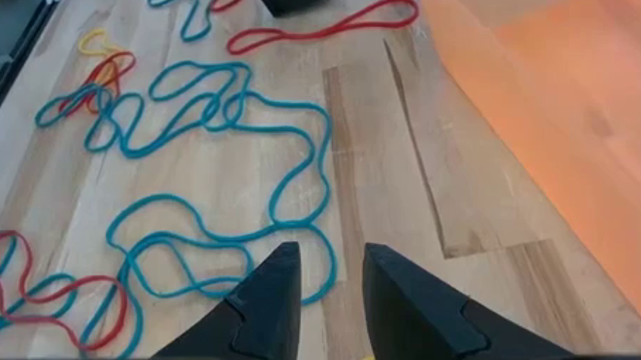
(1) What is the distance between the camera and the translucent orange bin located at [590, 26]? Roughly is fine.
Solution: 249 mm
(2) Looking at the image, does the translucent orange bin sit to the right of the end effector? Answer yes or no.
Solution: yes
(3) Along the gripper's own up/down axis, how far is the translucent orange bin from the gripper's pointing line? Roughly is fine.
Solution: 51 mm up
